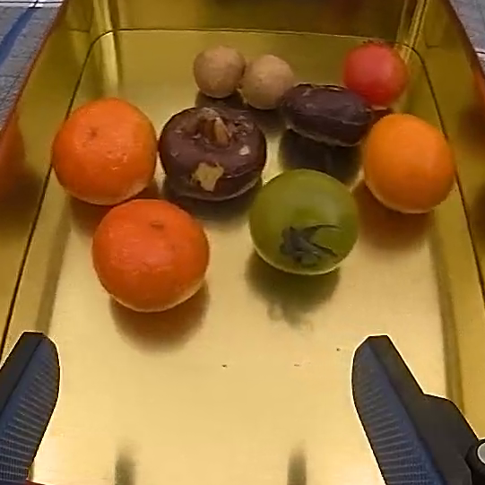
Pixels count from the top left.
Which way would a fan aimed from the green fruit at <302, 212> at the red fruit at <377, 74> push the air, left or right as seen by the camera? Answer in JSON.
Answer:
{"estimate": "right"}
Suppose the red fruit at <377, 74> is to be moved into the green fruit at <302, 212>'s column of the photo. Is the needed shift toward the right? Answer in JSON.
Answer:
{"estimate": "no"}
